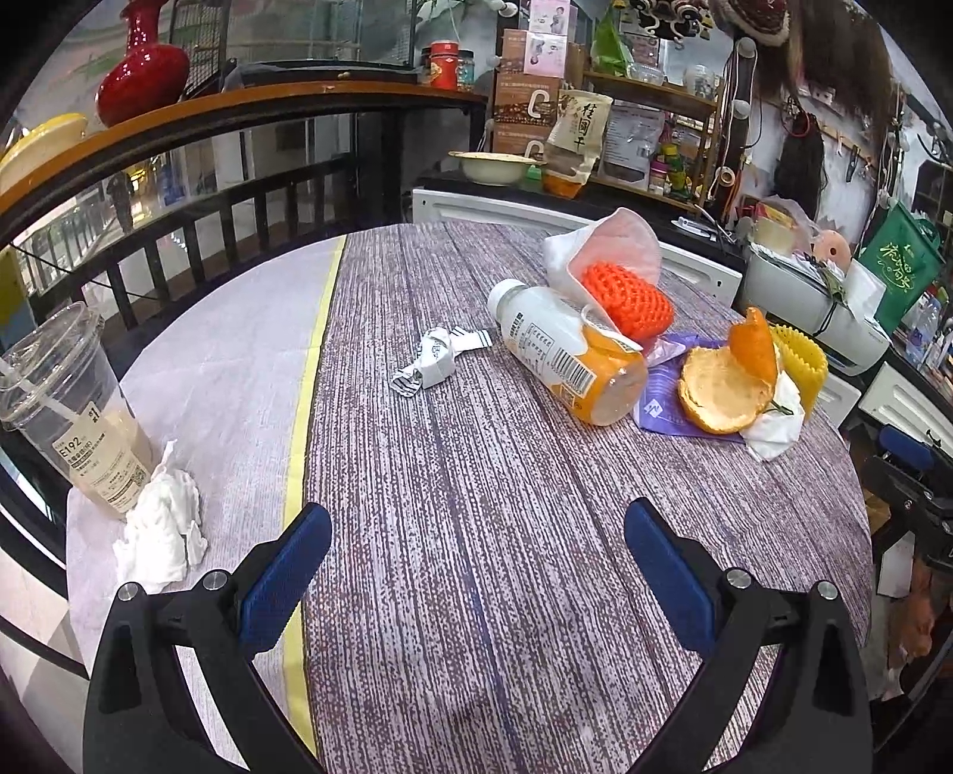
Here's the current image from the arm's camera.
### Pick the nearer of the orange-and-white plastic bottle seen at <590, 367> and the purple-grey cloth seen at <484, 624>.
purple-grey cloth

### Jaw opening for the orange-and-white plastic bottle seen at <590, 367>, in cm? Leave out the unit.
5.4

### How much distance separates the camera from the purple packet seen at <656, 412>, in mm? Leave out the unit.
246

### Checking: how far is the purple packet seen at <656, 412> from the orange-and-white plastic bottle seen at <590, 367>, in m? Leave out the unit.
0.079

